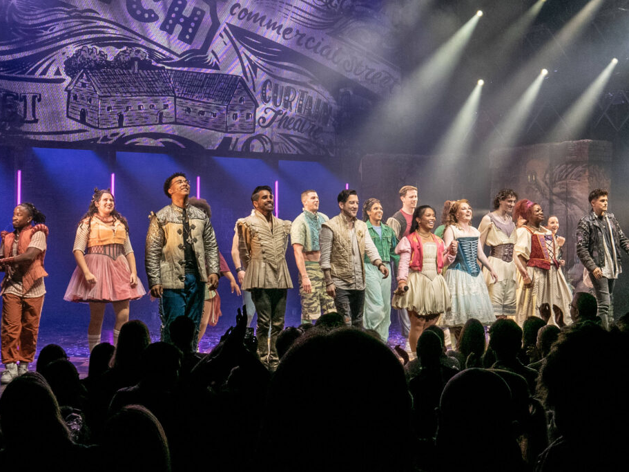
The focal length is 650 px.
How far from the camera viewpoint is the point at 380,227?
297 inches

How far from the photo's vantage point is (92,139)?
8.74 metres

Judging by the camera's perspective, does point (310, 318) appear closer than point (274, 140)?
Yes

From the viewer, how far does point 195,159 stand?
10327 millimetres

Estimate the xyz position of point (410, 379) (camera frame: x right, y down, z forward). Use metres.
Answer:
(0.42, 0.63, 2.87)

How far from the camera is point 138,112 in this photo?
897 centimetres

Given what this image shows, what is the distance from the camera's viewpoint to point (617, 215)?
10766 mm

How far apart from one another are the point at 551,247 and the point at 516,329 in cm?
553

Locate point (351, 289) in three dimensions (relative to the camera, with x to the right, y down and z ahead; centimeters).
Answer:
(36, 53, 646)

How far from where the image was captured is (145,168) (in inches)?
414

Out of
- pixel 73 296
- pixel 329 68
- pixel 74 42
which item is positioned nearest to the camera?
pixel 73 296

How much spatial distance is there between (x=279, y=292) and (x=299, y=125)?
4.18 meters

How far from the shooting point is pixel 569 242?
10.5 metres

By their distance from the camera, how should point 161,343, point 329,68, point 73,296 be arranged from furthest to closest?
point 329,68 → point 73,296 → point 161,343

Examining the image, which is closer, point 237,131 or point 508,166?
point 237,131

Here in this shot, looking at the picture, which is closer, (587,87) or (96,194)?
(96,194)

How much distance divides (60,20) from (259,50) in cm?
275

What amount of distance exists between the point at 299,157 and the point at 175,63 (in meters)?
2.30

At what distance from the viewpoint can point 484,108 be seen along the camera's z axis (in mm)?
11334

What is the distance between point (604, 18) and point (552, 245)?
457 cm

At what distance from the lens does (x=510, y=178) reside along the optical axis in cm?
1120

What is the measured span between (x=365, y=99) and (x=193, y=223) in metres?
5.52

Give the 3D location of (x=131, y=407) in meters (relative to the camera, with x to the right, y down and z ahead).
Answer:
(-0.39, 0.36, 1.38)
